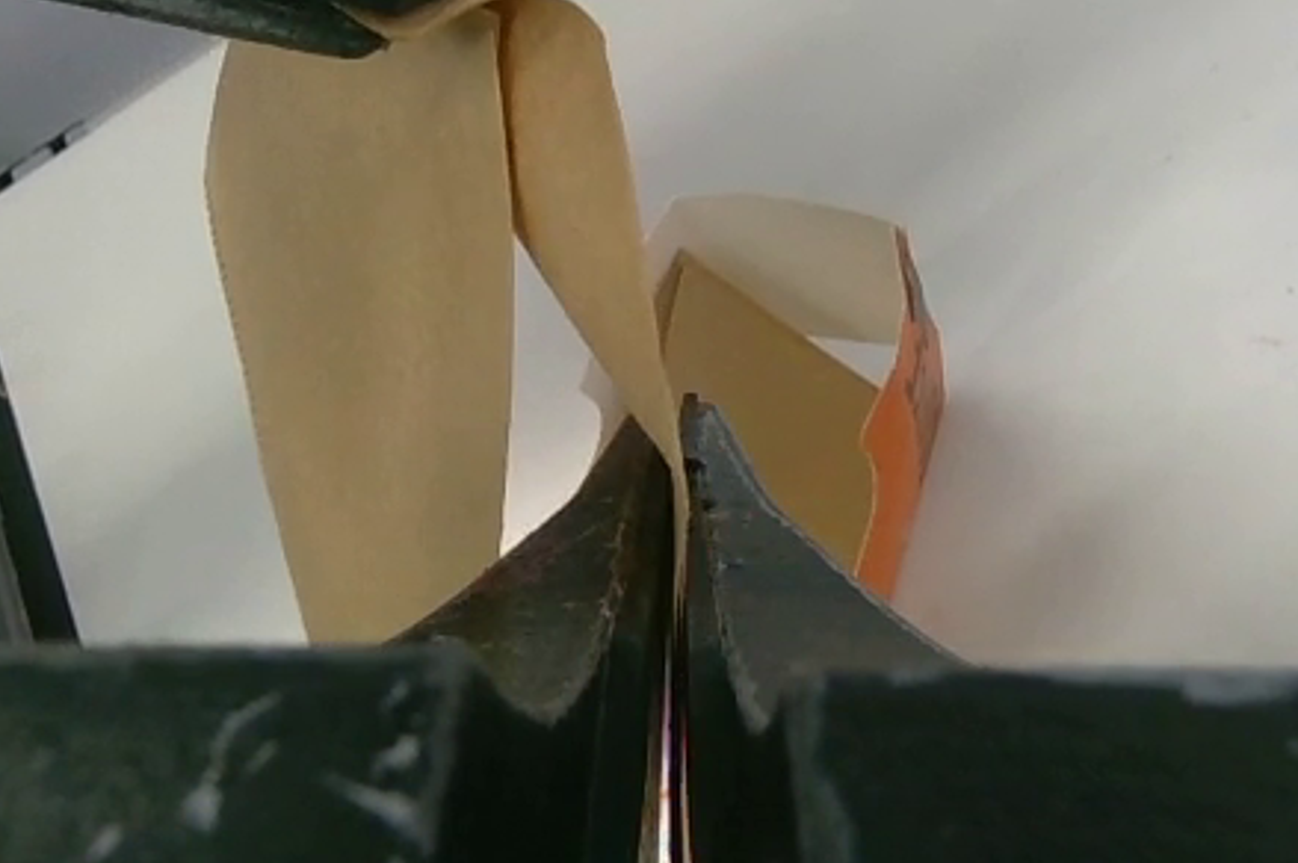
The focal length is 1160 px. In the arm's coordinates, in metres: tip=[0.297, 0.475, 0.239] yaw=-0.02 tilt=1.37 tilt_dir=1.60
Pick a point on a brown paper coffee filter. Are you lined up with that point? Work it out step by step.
Brown paper coffee filter: at (374, 181)
Spot straight below the gripper: (677, 429)
Offset right in the picture ≈ -0.015 m
Offset up in the picture ≈ 0.006 m
Picture right, in the arm's axes = (cos(yaw), sin(yaw)) = (cos(-0.02), sin(-0.02)) = (1.000, -0.020)
Picture up, in the arm's axes = (-sin(yaw), cos(yaw)) = (0.020, 1.000)
Move = offset right × picture right + offset up × picture up = -0.015 × (1.000, -0.020) + 0.006 × (0.020, 1.000) = (-0.015, 0.006) m
New position = tip + move = (0.297, 0.475) + (-0.015, 0.006) = (0.282, 0.481) m
Distance to move = √((-0.015)² + 0.006²) = 0.016 m
Lined up (within 0.02 m)? 0.016 < 0.02, so yes
